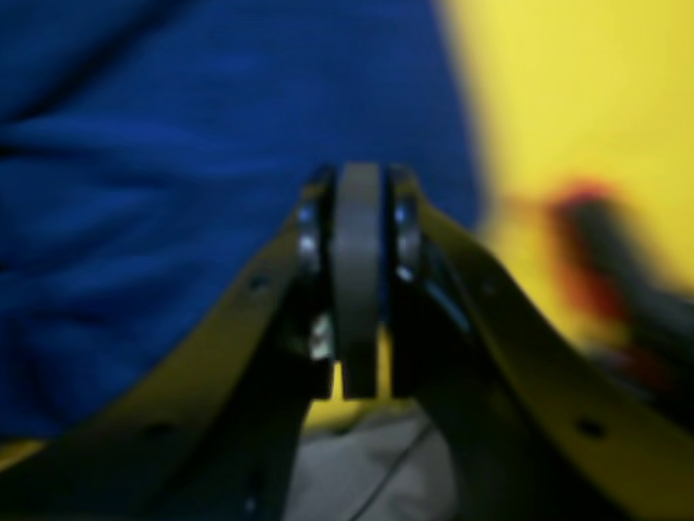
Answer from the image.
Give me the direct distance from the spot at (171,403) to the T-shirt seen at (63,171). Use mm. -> 176
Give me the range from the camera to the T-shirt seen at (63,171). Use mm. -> 211
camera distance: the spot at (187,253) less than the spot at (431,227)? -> no
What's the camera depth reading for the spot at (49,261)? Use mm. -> 209
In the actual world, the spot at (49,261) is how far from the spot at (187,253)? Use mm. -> 48
